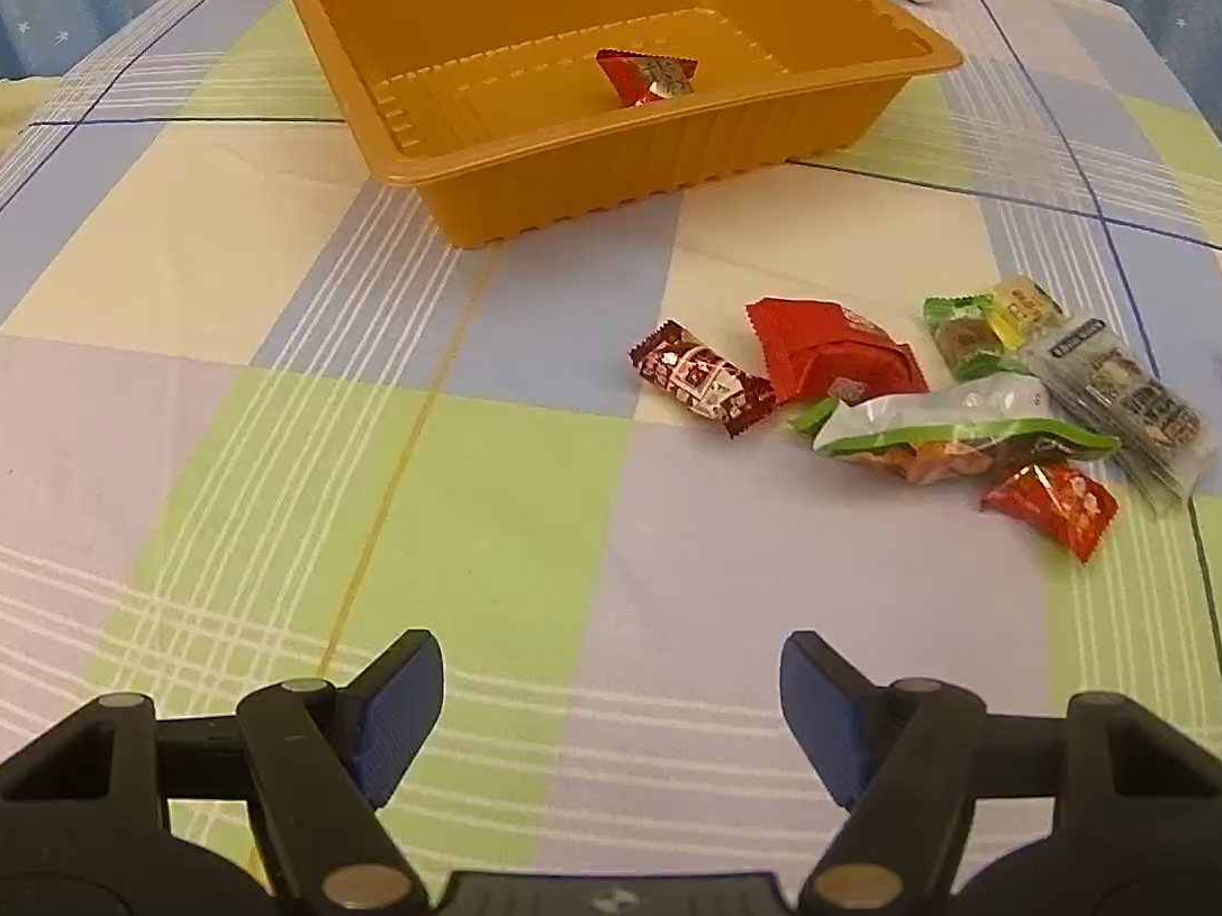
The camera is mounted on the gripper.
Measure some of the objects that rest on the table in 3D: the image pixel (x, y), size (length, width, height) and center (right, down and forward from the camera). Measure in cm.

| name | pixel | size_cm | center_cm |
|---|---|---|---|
| clear plastic snack packet | [994, 423] | [11.2, 3.3, 2.8] | [11.5, -0.5, 26.8] |

